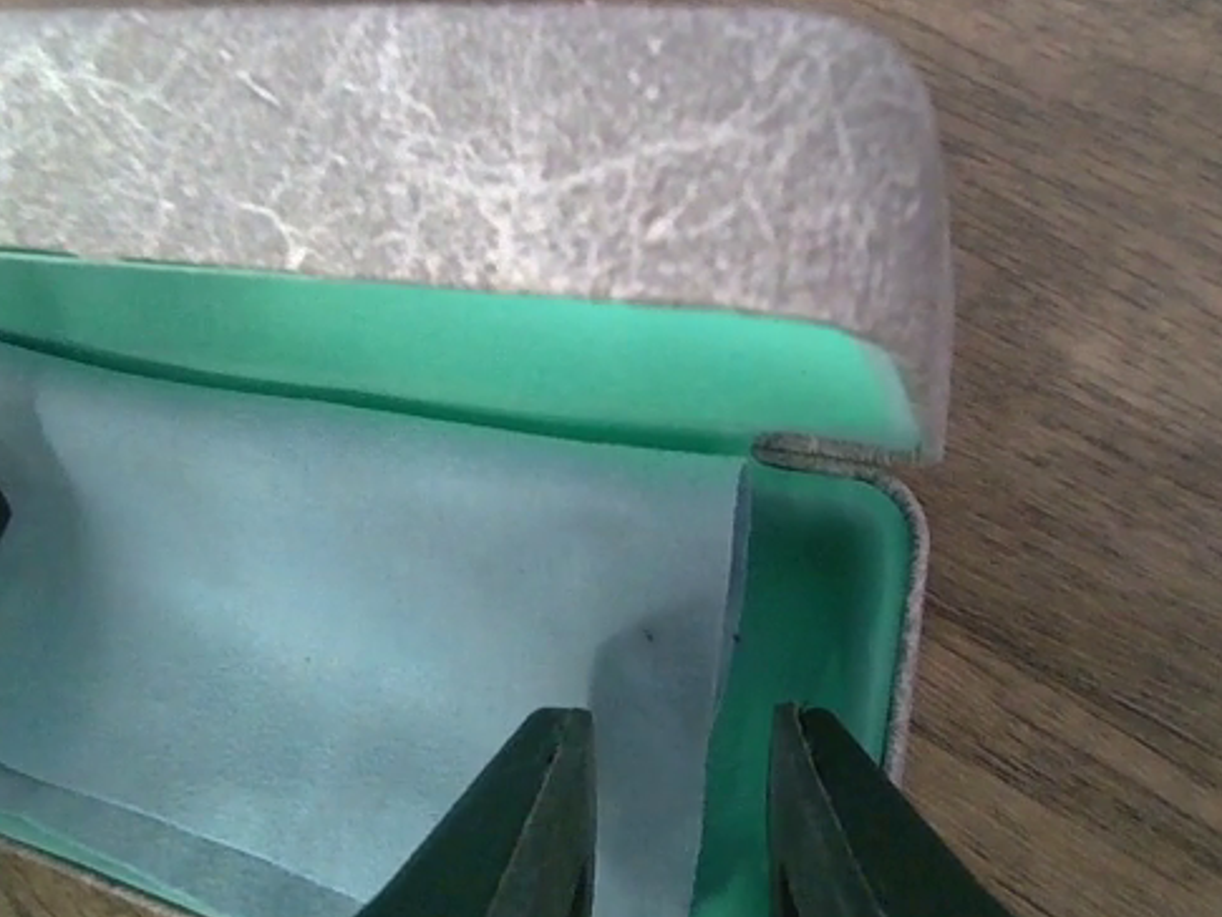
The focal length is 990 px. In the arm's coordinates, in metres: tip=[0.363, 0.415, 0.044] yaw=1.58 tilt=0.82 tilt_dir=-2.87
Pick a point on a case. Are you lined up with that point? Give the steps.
Case: at (648, 227)
Where the gripper would land if lowered straight down: (699, 765)
Offset right in the image: about 0.014 m, ignoring height (the point only appears left of the landing spot because of the viewpoint)
Offset up in the image: about 0.025 m
Image right, in the arm's axes = (cos(yaw), sin(yaw)) = (cos(1.58), sin(1.58)) = (-0.009, 1.000)
Image up, in the arm's axes = (-sin(yaw), cos(yaw)) = (-1.000, -0.009)
Move = offset right * image right + offset up * image up = 0.014 * (-0.009, 1.000) + 0.025 * (-1.000, -0.009) = (-0.025, 0.014) m
New position = tip + move = (0.363, 0.415) + (-0.025, 0.014) = (0.338, 0.429) m
Distance to move = sqrt((-0.025)^2 + 0.014^2) = 0.029 m
Lined up (within 0.02 m)? 0.029 >= 0.02, so no
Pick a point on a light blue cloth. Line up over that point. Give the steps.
Light blue cloth: at (255, 626)
Where the gripper would land if lowered straight down: (699, 765)
Offset right in the image: about -0.054 m
Offset up in the image: about 0.014 m
Image right, in the arm's axes = (cos(yaw), sin(yaw)) = (cos(1.58), sin(1.58)) = (-0.009, 1.000)
Image up, in the arm's axes = (-sin(yaw), cos(yaw)) = (-1.000, -0.009)
Move = offset right * image right + offset up * image up = -0.054 * (-0.009, 1.000) + 0.014 * (-1.000, -0.009) = (-0.014, -0.054) m
New position = tip + move = (0.363, 0.415) + (-0.014, -0.054) = (0.349, 0.361) m
Distance to move = sqrt((-0.014)^2 + (-0.054)^2) = 0.056 m
Lined up to begin with (within 0.02 m)? 0.056 >= 0.02, so no
